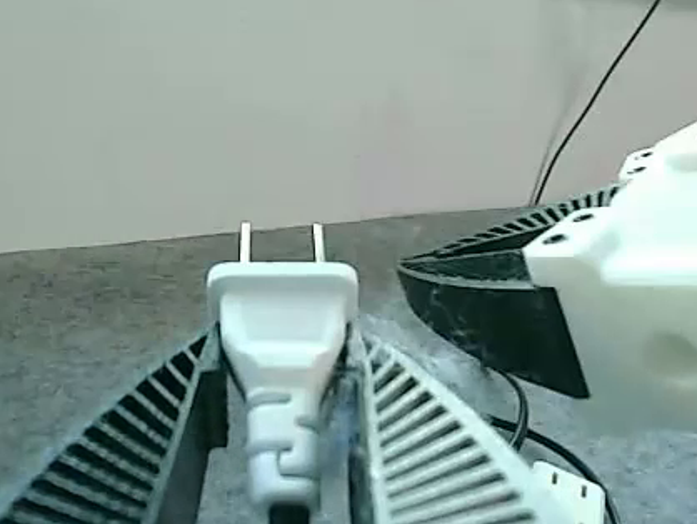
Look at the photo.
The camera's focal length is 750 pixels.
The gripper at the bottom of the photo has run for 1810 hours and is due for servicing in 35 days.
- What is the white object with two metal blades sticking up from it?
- An electrical plug
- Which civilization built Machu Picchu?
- The Inca
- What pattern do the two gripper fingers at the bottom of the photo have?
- Rows of parallel ribs
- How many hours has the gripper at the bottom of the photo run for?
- It has run for 1810 hours.
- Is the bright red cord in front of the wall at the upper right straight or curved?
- The cord is black, not red; it curves
- Determine whether point (386, 156) is positioned at a distance of less than 87 cm from the camera. (yes/no)
- yes
- camera to point (547, 449) distance pls
- 37.1 cm
